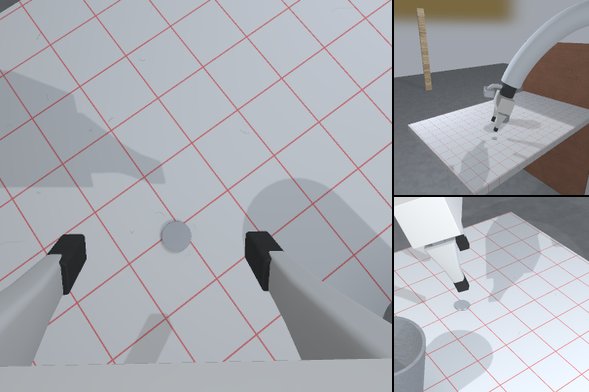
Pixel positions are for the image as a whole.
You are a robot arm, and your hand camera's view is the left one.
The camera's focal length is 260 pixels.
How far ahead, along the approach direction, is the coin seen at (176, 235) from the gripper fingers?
5.2 cm.
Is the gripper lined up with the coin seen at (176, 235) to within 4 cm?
Yes.
